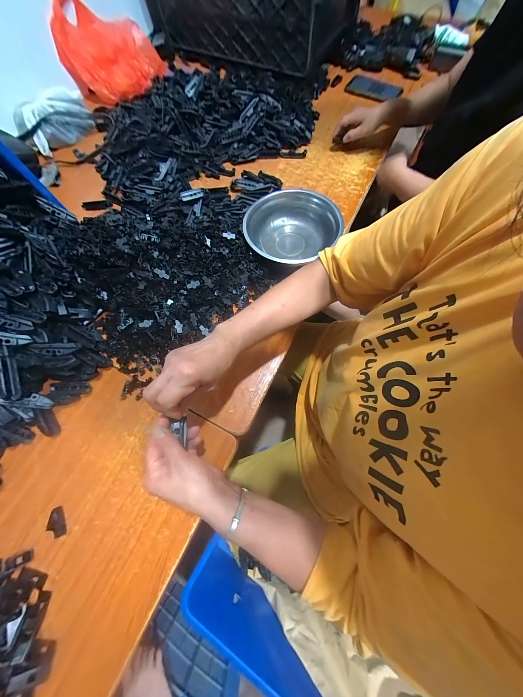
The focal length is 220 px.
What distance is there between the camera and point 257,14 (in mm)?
722

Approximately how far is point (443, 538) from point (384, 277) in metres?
0.256

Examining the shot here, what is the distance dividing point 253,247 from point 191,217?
0.219 m

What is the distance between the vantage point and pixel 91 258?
38.7 centimetres

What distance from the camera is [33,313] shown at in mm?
375

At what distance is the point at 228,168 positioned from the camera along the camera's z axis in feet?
2.021

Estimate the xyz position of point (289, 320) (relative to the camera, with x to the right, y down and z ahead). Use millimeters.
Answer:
(43, -44, 345)

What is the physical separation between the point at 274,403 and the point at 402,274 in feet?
2.541

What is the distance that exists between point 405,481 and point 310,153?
803 mm

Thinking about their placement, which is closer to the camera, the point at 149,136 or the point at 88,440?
the point at 88,440

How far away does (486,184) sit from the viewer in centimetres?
17.1

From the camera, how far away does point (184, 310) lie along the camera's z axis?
41.8 cm

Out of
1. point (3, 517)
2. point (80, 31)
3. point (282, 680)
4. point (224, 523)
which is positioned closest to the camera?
point (224, 523)

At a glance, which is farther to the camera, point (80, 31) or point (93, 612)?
point (80, 31)

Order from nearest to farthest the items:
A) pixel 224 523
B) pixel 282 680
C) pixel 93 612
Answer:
pixel 224 523, pixel 93 612, pixel 282 680

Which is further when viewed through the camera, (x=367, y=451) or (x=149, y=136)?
(x=149, y=136)

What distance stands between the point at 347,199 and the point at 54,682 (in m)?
0.998

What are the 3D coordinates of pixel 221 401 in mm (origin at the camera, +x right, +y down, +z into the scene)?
(-73, 96, 401)

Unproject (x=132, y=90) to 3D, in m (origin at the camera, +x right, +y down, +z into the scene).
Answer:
(-0.428, -0.853, 0.731)

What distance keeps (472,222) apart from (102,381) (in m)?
0.558

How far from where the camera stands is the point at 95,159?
0.644 metres

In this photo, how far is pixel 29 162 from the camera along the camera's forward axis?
1.940 ft

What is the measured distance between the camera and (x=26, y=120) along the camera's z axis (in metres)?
0.619
